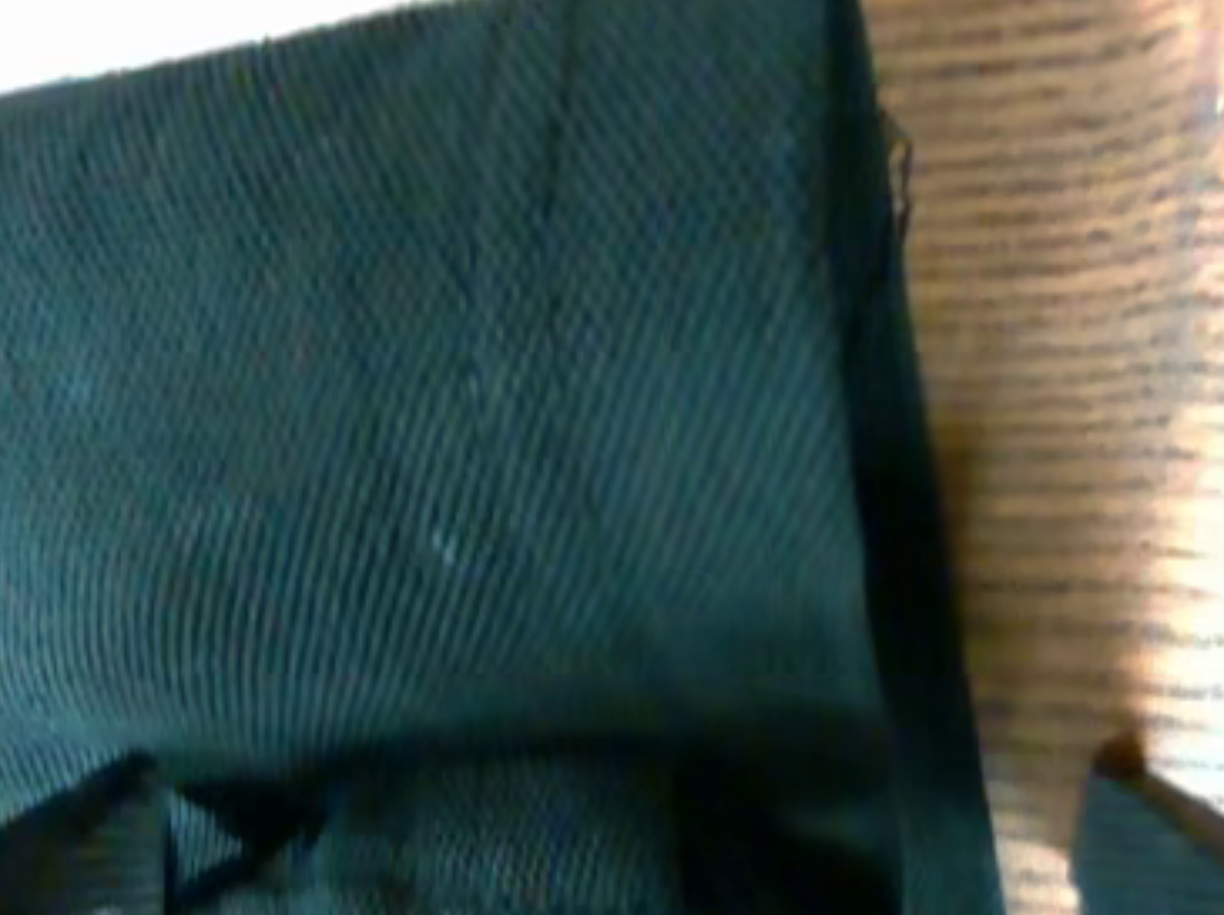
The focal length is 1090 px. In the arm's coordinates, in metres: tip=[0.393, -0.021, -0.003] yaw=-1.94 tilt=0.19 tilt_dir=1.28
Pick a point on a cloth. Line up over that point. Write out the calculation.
Cloth: at (256, 390)
Spot straight below the gripper: (645, 814)
Offset right in the picture ≈ -0.026 m
Offset up in the picture ≈ 0.042 m
Picture right, in the arm's axes = (cos(yaw), sin(yaw)) = (cos(-1.94), sin(-1.94)) = (-0.361, -0.933)
Picture up, in the arm's axes = (-sin(yaw), cos(yaw)) = (0.933, -0.361)
Move = offset right * picture right + offset up * picture up = -0.026 * (-0.361, -0.933) + 0.042 * (0.933, -0.361) = (0.049, 0.009) m
New position = tip + move = (0.393, -0.021) + (0.049, 0.009) = (0.442, -0.012) m
Length of the move = sqrt(0.049^2 + 0.009^2) = 0.050 m
Already lined up (within 0.02 m)? 0.050 >= 0.02, so no
